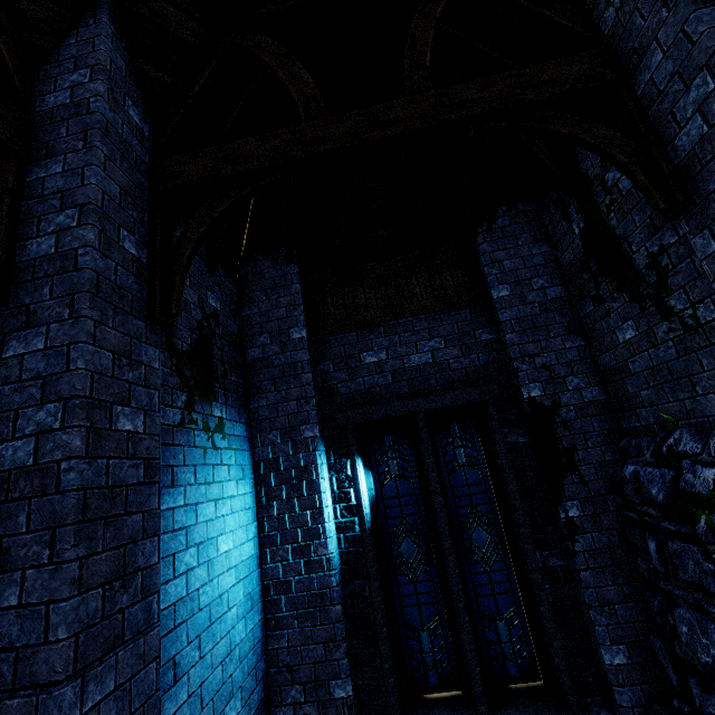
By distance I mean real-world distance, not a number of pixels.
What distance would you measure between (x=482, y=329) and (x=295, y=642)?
4.81 meters

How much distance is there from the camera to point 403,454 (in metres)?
5.36

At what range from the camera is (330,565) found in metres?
4.51

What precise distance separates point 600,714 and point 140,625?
16.3 feet

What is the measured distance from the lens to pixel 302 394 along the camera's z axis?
517 centimetres

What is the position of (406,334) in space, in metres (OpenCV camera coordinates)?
(0.75, -0.35, 5.52)

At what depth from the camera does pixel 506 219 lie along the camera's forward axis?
5512 millimetres

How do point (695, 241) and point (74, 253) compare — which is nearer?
point (74, 253)

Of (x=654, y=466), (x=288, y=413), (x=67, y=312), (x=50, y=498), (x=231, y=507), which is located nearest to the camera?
(x=50, y=498)

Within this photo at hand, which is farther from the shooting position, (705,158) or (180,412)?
(180,412)

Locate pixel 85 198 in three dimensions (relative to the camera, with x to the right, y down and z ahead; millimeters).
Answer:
(-2055, -1203, 2701)

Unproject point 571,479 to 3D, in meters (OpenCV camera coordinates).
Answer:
(2.64, 1.51, 4.42)

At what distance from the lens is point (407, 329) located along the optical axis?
5.54 m

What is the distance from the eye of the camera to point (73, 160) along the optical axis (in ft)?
9.29

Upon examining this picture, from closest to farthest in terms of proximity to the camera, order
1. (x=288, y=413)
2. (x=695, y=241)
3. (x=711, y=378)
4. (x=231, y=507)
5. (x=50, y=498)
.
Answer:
(x=50, y=498) < (x=695, y=241) < (x=711, y=378) < (x=231, y=507) < (x=288, y=413)

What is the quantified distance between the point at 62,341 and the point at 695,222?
464 cm

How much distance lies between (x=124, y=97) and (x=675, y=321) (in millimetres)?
5639

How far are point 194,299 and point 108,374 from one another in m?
2.18

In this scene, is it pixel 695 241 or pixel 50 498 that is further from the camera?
pixel 695 241

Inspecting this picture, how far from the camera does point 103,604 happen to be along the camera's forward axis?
212 centimetres

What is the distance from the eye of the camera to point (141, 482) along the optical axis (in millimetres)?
2615

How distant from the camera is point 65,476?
211 centimetres

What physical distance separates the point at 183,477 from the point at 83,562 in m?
1.54
